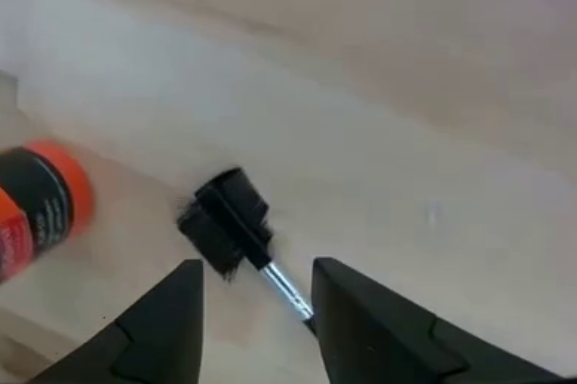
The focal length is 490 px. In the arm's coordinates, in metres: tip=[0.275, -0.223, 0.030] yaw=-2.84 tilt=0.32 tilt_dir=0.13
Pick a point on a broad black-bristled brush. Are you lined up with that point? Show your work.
Broad black-bristled brush: pixel (221, 220)
Going straight down, the gripper lands at: (296, 228)
Offset right in the image ≈ -0.021 m
Offset up in the image ≈ 0.002 m
Image right, in the arm's axes = (cos(yaw), sin(yaw)) = (cos(-2.84), sin(-2.84)) = (-0.955, -0.297)
Image up, in the arm's axes = (-sin(yaw), cos(yaw)) = (0.297, -0.955)
Move = offset right * image right + offset up * image up = -0.021 * (-0.955, -0.297) + 0.002 * (0.297, -0.955) = (0.021, 0.004) m
New position = tip + move = (0.275, -0.223) + (0.021, 0.004) = (0.296, -0.219) m
Length of the move = sqrt(0.021^2 + 0.004^2) = 0.021 m
Lined up (within 0.02 m)? 0.021 >= 0.02, so no
